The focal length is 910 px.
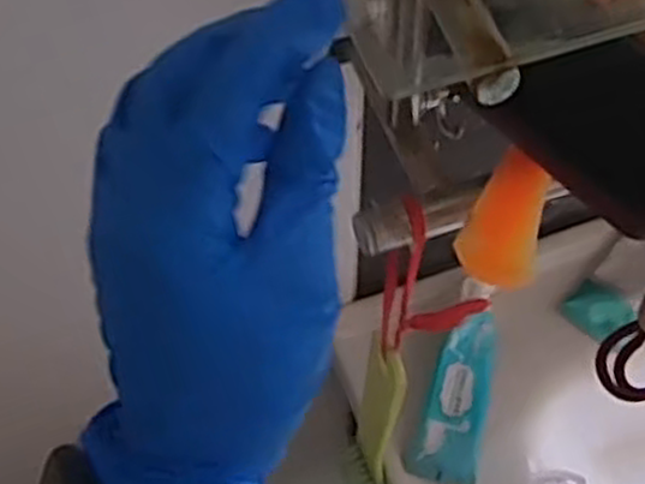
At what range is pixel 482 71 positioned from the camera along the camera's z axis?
0.947 feet

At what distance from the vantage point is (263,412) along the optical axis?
253 mm

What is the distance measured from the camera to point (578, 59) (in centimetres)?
46.9

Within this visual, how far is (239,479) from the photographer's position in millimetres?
256

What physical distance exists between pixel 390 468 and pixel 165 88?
0.404m

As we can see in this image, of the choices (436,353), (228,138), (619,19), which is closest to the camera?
(228,138)

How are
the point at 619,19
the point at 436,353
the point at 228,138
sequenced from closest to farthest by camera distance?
the point at 228,138 → the point at 619,19 → the point at 436,353

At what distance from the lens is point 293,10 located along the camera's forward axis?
0.833 ft

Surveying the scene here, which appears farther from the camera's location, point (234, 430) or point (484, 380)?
point (484, 380)

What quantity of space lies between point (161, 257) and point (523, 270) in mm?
163

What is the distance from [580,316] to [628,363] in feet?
0.644

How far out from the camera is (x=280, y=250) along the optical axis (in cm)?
24.1

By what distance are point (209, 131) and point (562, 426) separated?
1.695 feet

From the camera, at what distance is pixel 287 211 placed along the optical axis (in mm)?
240

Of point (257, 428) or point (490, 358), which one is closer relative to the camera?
point (257, 428)

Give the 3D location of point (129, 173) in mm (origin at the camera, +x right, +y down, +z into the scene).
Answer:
(-50, -17, 243)

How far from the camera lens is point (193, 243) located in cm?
23.9

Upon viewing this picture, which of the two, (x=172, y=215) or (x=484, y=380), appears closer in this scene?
(x=172, y=215)

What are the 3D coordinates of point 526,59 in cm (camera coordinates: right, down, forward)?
(6.5, -5.8, 29.0)

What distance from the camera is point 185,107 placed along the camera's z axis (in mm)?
235

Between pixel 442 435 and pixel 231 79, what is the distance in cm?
41.1

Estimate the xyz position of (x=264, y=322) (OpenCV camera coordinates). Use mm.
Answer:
(-15, 22, 246)

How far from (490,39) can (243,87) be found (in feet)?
0.308
